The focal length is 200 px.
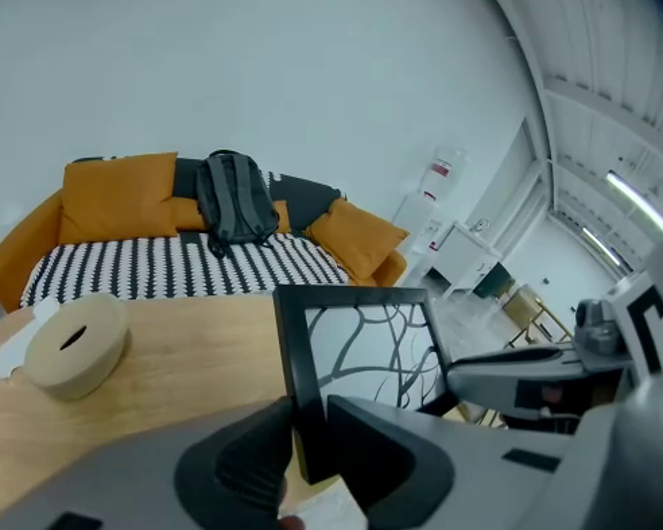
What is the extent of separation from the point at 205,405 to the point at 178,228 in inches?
30.68

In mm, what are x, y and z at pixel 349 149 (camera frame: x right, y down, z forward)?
(123, -723, 1216)

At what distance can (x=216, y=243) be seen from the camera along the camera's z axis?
2.469 ft

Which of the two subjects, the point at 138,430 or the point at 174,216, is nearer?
the point at 138,430

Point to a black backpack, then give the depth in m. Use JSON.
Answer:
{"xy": [233, 204], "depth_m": 0.832}

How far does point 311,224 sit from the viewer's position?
1246mm

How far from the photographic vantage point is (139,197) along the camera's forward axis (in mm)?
587

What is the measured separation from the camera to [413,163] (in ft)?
4.884

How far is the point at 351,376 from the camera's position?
0.111 meters

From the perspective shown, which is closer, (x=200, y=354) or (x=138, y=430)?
(x=138, y=430)

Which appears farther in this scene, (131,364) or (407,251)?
(407,251)

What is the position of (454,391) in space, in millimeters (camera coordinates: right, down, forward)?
(103, 97, 134)

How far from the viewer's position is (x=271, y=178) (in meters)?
1.057

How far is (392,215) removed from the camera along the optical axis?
5.656 ft

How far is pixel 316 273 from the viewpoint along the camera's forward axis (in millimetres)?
903

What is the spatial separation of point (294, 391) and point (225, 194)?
3.039 ft

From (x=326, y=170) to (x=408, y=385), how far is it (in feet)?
4.264

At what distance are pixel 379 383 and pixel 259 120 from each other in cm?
118.0
